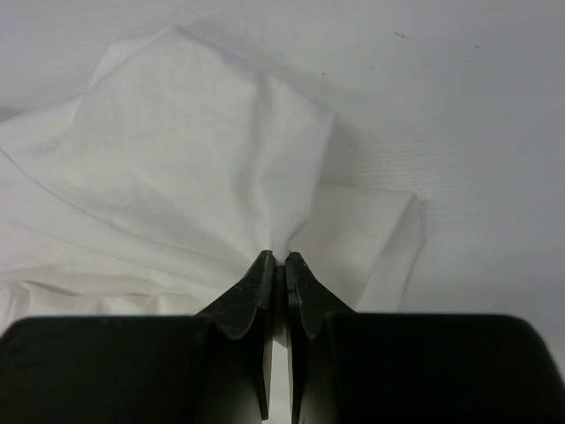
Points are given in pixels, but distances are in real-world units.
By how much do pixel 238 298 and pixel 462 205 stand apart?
0.180 meters

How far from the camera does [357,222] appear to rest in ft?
0.736

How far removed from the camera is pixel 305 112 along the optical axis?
20.9cm

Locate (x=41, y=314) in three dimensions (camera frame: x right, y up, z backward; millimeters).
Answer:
(-177, -77, -255)

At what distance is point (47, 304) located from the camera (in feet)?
0.835

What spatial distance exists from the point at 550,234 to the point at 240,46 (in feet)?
0.762

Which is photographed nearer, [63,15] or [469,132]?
[469,132]

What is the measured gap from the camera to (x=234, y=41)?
236mm

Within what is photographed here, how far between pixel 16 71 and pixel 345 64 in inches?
9.56

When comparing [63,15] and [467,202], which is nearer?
[467,202]

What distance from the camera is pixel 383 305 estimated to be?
0.731 feet

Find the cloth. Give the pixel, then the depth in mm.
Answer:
(194,149), 219 mm

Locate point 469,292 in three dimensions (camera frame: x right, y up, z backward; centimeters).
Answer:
(12.0, -5.2, -21.8)

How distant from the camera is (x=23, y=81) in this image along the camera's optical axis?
0.257 meters

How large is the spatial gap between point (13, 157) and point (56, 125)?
0.040 m

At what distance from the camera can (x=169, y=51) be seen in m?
0.223

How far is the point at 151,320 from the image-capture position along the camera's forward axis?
0.034 metres
